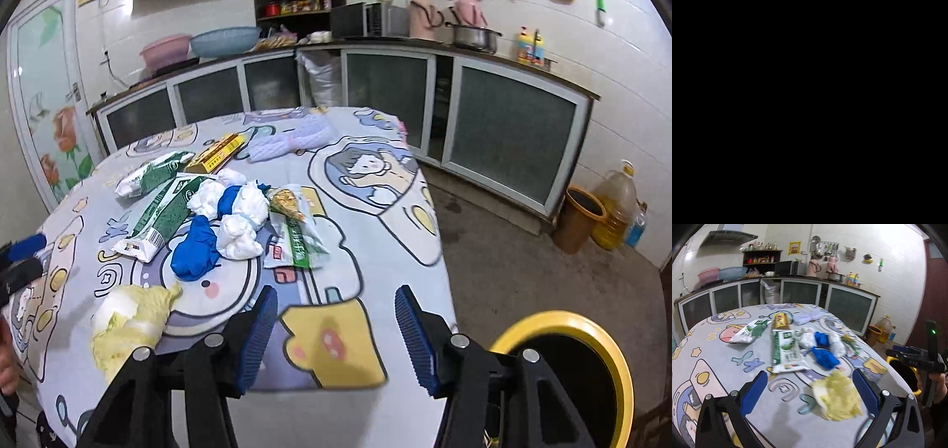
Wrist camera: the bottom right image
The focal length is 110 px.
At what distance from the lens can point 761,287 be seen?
4.853 feet

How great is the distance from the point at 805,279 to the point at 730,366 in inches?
54.47

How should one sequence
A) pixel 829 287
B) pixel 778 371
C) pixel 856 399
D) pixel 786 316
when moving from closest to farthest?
pixel 856 399 < pixel 778 371 < pixel 786 316 < pixel 829 287

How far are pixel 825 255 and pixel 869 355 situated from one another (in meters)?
1.87

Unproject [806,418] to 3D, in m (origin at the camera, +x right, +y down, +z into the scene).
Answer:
(-0.007, 0.133, 0.148)

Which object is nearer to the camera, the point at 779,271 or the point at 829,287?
the point at 829,287

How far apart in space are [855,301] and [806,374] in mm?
1245

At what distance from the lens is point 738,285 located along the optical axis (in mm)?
1087

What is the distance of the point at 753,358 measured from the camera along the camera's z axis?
0.818 ft

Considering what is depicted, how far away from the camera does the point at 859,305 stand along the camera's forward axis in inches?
46.59

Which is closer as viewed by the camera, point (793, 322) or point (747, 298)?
point (793, 322)

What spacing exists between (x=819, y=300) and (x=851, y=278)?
2.392ft

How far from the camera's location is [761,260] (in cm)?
155.8

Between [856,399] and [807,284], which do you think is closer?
[856,399]

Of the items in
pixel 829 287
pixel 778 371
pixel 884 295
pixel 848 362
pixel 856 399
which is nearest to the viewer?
pixel 856 399

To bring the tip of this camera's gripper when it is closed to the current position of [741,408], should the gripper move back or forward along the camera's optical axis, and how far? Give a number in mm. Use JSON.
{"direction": "back", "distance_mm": 80}

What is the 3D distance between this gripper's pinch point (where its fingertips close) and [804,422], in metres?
0.10

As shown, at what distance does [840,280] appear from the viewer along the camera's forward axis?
1213 millimetres

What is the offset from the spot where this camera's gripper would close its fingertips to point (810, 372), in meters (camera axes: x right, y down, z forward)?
(0.003, 0.039, 0.116)

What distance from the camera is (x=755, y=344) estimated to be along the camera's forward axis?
0.30m

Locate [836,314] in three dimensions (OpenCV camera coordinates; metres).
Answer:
(0.355, -0.354, 1.361)

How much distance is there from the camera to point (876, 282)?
1.35 metres

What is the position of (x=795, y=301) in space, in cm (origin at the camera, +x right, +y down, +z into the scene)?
(-20.7, -58.8, 148.8)

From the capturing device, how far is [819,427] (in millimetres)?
133

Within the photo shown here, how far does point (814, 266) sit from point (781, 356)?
1.68 meters

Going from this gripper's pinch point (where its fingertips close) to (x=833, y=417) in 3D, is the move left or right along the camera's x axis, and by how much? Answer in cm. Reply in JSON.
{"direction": "right", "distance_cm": 3.9}

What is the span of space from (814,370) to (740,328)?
13.20 inches
